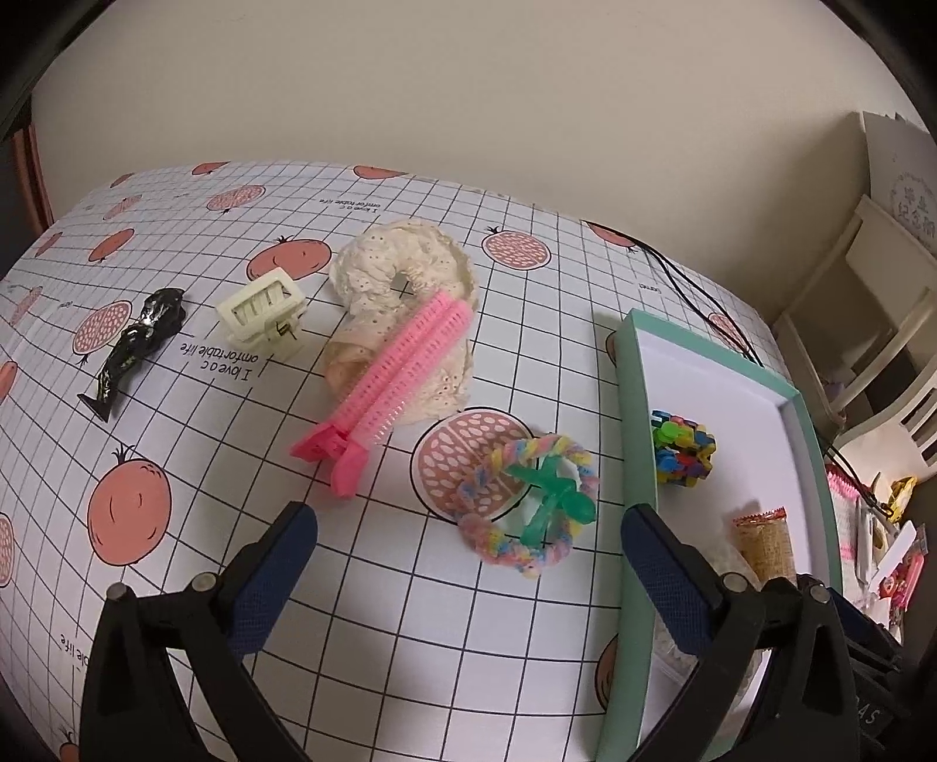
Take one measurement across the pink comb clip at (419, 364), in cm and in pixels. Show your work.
Actual size ≈ 9.4 cm
Edge pixels: (333, 459), (470, 309)
Size in pixels = √((470 − 333)² + (459 − 309)²) = 203 px
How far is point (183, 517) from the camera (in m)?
0.133
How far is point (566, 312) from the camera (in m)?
0.271
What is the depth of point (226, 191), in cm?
30.8
